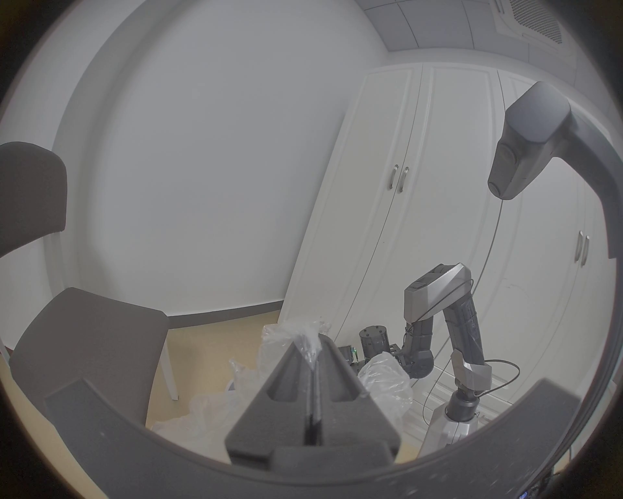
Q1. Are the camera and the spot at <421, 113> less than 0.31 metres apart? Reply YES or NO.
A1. NO

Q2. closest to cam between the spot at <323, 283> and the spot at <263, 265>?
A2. spot at <323, 283>

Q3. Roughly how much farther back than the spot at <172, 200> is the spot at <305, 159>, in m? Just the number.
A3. 0.409

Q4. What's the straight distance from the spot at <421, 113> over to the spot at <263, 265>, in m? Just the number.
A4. 1.173

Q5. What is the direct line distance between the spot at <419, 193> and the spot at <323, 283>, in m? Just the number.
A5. 0.581

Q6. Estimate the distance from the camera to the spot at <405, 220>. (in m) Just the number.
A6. 0.586

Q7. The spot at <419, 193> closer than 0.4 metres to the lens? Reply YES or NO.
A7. NO

